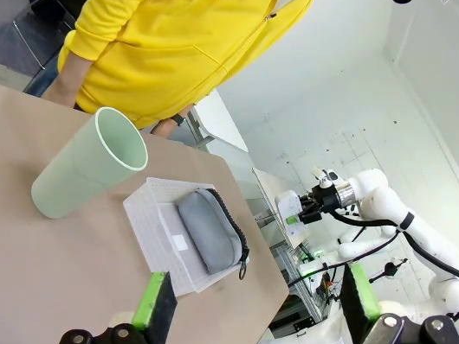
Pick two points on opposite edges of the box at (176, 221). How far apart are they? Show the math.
Physical size ≈ 22.1 cm
Edge pixels: (163, 180), (199, 291)
Apparent size = sqrt((199 - 163)^2 + (291 - 180)^2) = 117 px
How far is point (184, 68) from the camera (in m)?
0.67
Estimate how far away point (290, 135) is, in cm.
352.5
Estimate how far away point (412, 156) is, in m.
2.90
